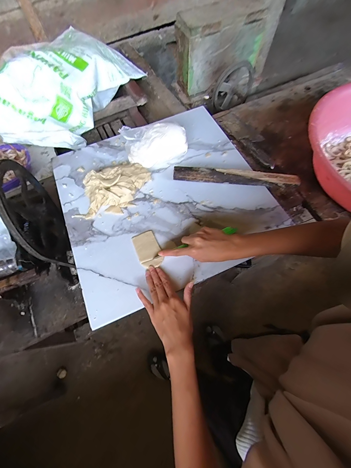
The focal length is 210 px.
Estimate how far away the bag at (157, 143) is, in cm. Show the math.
Endpoints: (124, 146), (187, 146)
Physical size ≈ 16.4 cm
Size in the image = 187 − 124 = 63 px
Depth = focal length × physical size ÷ size in the image = 210 × 16.4 ÷ 63 = 54.7 cm
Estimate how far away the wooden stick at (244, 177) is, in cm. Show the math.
Endpoints: (173, 172), (300, 180)
Physical size ≈ 32.1 cm
Size in the image = √((300 − 173)² + (180 − 172)²) = 127 px
Depth = focal length × physical size ÷ size in the image = 210 × 32.1 ÷ 127 = 53.1 cm
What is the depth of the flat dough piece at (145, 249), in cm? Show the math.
Endpoints: (141, 233), (156, 267)
Physical size ≈ 8.4 cm
Size in the image = √((156 − 141)² + (267 − 233)²) = 37 px
Depth = focal length × physical size ÷ size in the image = 210 × 8.4 ÷ 37 = 47.7 cm
